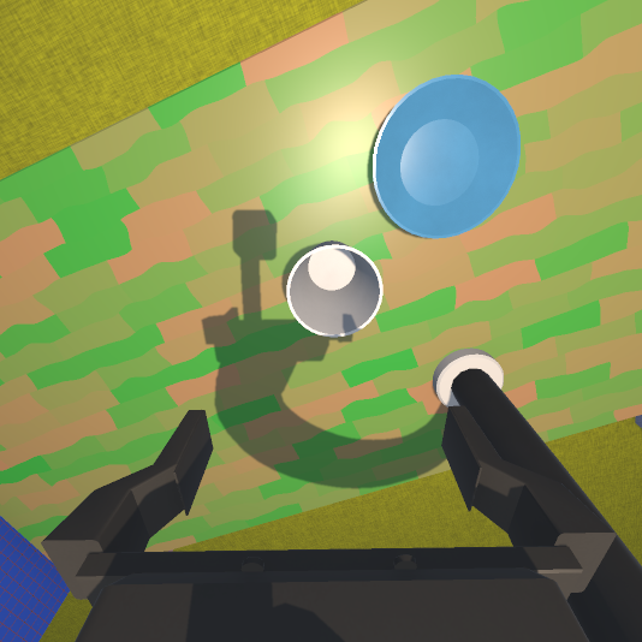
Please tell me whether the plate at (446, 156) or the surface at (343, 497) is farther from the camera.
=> the surface at (343, 497)
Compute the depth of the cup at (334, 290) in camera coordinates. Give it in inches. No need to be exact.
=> 16 inches
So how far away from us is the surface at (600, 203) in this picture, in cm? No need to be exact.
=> 38 centimetres
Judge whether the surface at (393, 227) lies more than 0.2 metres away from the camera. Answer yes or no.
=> yes
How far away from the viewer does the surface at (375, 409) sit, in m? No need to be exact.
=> 0.49 metres
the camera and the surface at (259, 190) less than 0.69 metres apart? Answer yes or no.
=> yes
